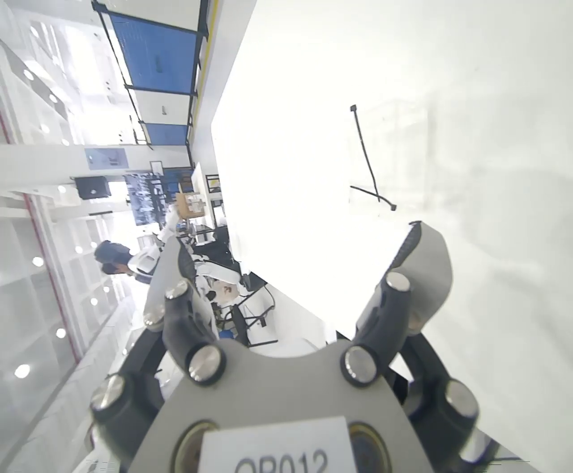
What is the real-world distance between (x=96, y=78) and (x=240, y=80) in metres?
4.906

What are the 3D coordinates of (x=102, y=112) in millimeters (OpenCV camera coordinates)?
(-3778, -2101, 3808)

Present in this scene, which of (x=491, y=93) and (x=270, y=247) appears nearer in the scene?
(x=491, y=93)

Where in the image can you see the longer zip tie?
(364, 149)

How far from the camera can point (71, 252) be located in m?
4.021

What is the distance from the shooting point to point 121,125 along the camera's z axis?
3987 mm

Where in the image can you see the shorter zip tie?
[392, 205]

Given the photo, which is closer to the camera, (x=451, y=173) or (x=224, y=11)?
(x=451, y=173)

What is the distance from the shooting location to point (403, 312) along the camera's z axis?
2.72 inches

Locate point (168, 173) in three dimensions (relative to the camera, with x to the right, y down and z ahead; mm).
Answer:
(-2915, -1074, 4413)

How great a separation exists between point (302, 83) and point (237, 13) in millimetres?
2367

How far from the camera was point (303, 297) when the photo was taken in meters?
0.428

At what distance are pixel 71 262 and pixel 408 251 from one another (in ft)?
20.112

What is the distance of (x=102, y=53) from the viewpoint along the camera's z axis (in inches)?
124.39

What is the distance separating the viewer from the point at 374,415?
50 millimetres

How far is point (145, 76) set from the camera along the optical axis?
2.770m

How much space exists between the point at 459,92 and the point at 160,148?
5.649 meters

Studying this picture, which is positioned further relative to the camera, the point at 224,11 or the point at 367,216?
the point at 224,11

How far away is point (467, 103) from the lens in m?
0.145
